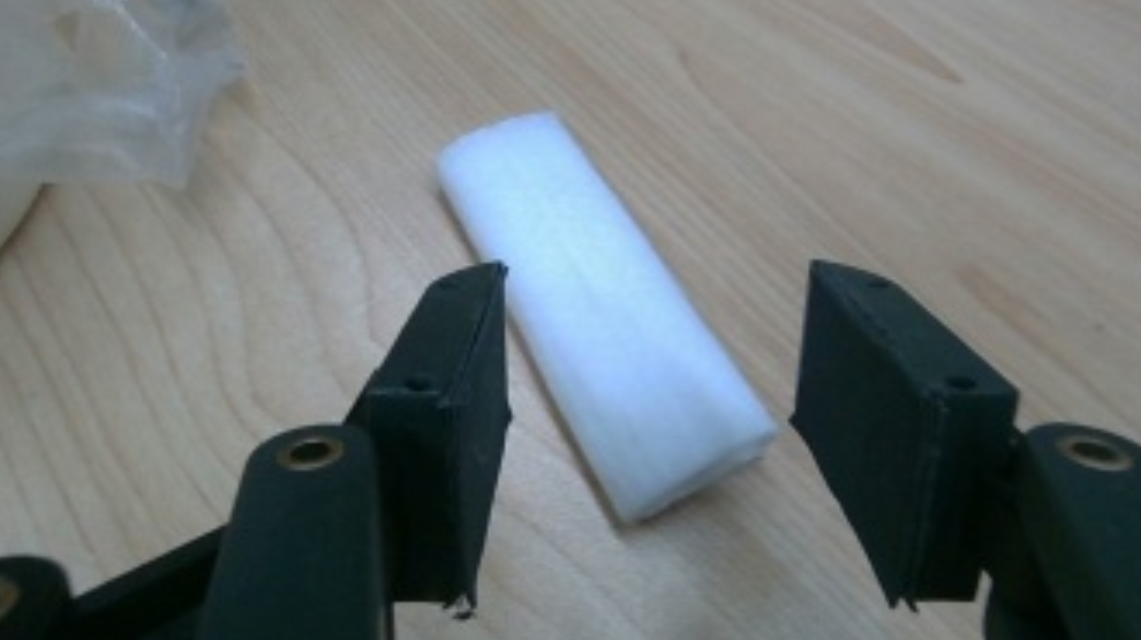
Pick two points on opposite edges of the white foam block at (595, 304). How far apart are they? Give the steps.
Real span ≈ 3.1 cm
Edges: (529, 342), (665, 266)
Apparent span = √((665 - 529)² + (342 - 266)²) = 156 px
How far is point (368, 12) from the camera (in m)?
0.207
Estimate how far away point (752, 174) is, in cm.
17.8
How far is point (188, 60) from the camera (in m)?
0.171
